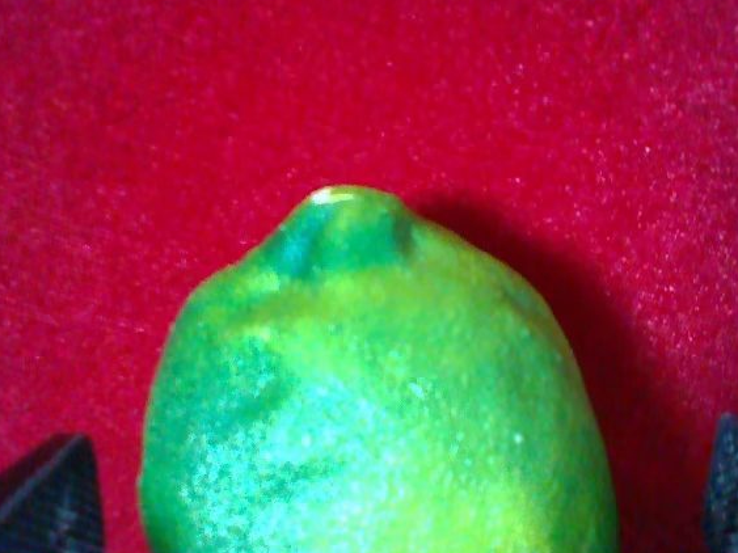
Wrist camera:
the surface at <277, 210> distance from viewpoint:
13.6 cm
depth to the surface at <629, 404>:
14.5 cm
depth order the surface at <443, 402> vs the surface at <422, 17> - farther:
the surface at <422, 17>
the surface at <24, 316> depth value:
14.4 cm
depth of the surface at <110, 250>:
14.0 cm
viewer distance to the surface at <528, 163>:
13.3 cm
